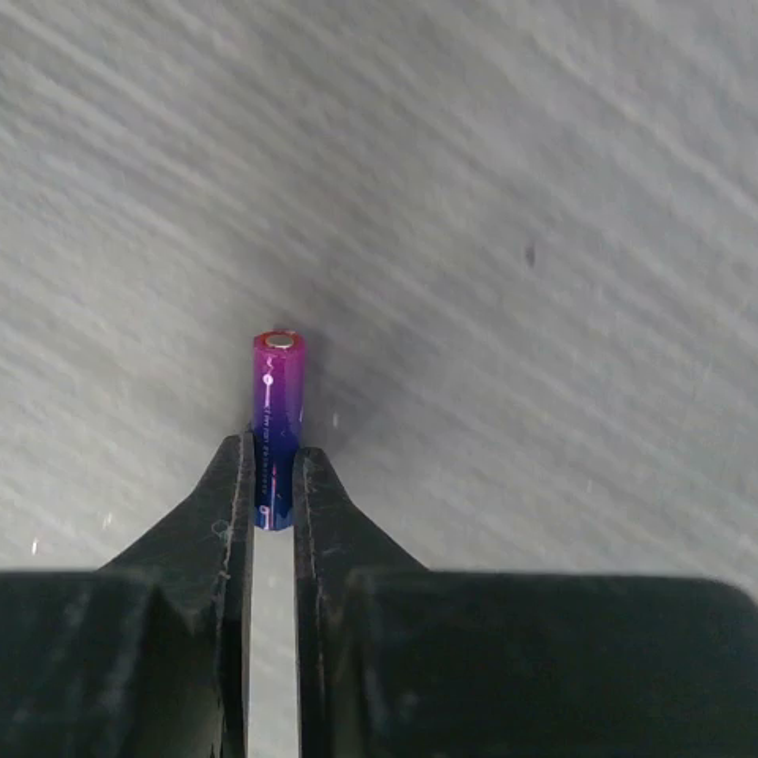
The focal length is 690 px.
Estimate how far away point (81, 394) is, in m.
0.15
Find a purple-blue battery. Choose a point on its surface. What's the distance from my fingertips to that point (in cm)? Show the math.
Where the fingertips would meet: at (275, 459), depth ≈ 14.9 cm
Purple-blue battery: at (278, 346), depth ≈ 13.2 cm
Ahead = object depth - fingertip depth = 13.2 - 14.9 = -1.7 cm
Right of the fingertips ≈ 0.1 cm
Down from the fingertips ≈ -2.4 cm
Distance = √(ahead² + right² + down²) = √((-1.7)² + 0.1² + (-2.4)²) = 2.9 cm
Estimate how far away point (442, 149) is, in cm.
12.3
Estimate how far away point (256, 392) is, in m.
0.14
